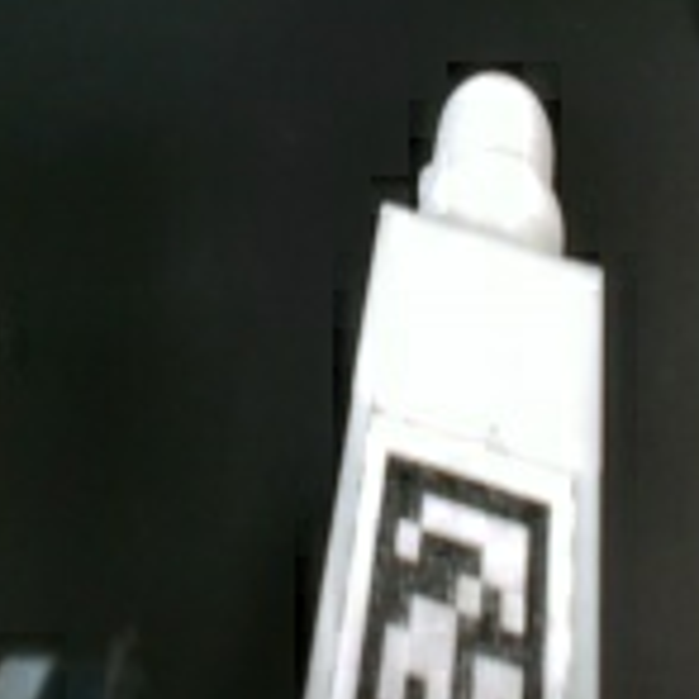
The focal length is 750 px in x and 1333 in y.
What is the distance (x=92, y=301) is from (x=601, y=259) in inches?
3.64

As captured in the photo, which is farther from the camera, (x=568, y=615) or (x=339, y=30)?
(x=339, y=30)

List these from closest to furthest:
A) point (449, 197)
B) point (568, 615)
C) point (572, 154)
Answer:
point (568, 615), point (449, 197), point (572, 154)

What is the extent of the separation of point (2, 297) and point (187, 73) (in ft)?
0.140

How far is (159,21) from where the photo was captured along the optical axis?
16.2 centimetres

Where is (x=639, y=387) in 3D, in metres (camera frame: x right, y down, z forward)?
(0.051, 0.004, 0.129)

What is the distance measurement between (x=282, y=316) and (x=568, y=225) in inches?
2.19

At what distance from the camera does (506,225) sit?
109 millimetres

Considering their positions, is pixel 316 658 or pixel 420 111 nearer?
pixel 316 658

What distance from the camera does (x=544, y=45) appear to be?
0.161 m

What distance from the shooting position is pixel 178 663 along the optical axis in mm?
112

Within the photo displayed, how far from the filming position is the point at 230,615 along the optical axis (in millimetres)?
115

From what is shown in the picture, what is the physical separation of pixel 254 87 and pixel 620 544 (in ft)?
0.285

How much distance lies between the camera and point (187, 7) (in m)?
0.164

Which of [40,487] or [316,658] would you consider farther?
[40,487]

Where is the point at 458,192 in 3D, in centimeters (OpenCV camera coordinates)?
(1.6, -1.3, 11.1)

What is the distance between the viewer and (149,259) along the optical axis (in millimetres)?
139

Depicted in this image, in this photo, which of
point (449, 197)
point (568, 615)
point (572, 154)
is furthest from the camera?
point (572, 154)

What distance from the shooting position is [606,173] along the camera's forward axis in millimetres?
147

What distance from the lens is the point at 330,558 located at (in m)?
0.085

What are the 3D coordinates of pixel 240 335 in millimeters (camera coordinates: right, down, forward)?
(-19, -1, 133)

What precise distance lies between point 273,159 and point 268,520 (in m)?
0.045
